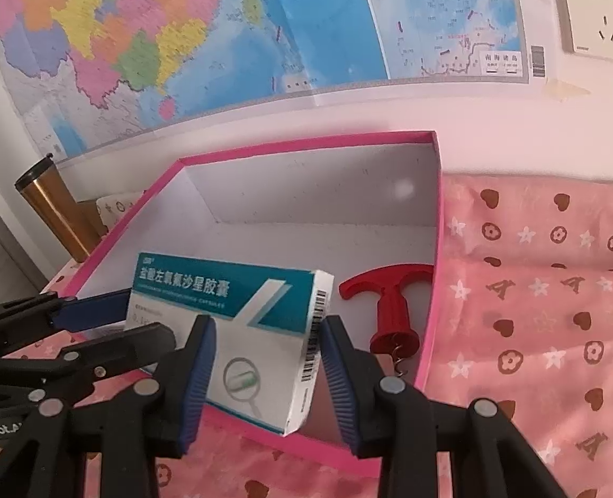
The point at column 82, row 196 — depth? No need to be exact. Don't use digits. Six hundred millimetres.
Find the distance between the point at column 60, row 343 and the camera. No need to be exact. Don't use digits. Three hundred thirty-four millimetres.
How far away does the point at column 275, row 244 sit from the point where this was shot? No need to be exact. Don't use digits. Three hundred sixty-two millimetres.
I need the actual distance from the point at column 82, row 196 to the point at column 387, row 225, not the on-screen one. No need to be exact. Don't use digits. Six hundred fifty-two millimetres.
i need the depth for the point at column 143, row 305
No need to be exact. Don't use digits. One hundred fifty-six millimetres.
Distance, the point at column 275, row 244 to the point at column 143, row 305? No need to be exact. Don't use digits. Two hundred fifteen millimetres.
